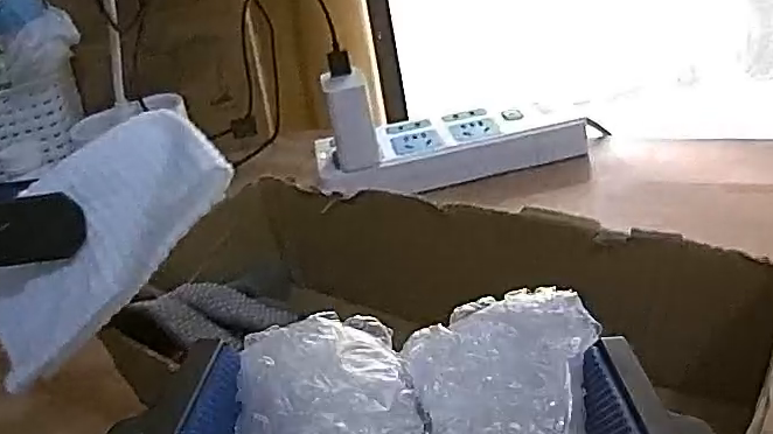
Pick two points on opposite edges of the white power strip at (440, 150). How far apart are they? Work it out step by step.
Actual size: about 18.9 cm
Endpoints: (316, 174), (586, 124)
Size in the image = sqrt((586 - 316)^2 + (174 - 124)^2) = 275 px
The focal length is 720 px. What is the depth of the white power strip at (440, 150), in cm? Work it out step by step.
Distance from the camera = focal length * actual size / size in the image = 720 * 18.9 / 275 = 49.5 cm
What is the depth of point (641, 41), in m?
1.616
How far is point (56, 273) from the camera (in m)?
0.188
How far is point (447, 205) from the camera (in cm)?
31.0
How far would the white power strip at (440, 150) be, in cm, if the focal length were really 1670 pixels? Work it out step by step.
Distance from the camera = focal length * actual size / size in the image = 1670 * 18.9 / 275 = 114.8 cm
